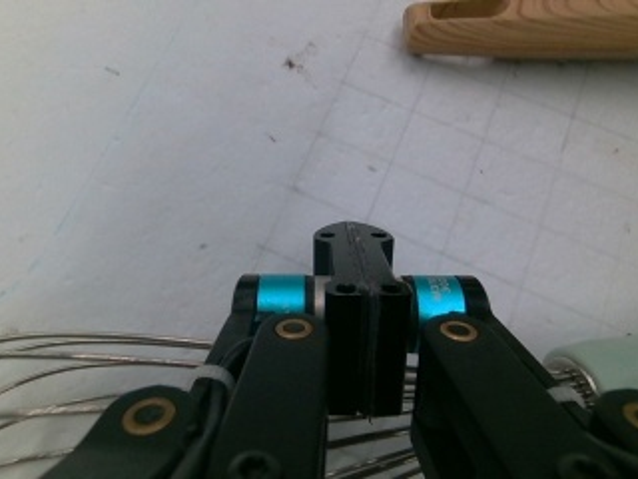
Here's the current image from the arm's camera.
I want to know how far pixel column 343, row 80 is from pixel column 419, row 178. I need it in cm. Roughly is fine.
It's about 4 centimetres.
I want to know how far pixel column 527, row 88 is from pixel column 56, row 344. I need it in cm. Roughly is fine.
It's about 16 centimetres.
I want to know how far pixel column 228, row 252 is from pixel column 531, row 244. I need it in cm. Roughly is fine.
It's about 9 centimetres.
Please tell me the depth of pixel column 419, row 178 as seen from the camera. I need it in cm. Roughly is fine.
It's roughly 13 centimetres from the lens.
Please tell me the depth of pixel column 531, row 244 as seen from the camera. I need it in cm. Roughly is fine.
It's roughly 13 centimetres from the lens.
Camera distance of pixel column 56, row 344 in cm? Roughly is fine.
12 centimetres from the camera.
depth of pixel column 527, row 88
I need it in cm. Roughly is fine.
Roughly 14 centimetres from the viewpoint.
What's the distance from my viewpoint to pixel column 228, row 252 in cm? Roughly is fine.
Approximately 12 centimetres.
